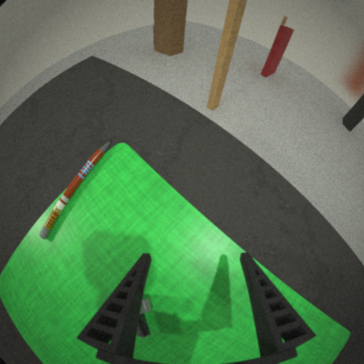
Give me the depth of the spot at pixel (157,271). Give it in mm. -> 127 millimetres
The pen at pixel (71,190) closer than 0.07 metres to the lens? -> Nope
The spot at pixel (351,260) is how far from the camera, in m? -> 0.119 metres
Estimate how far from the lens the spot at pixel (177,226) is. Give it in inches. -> 5.7 inches
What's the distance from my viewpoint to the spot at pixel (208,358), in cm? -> 8.8 centimetres
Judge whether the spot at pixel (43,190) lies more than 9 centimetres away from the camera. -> Yep
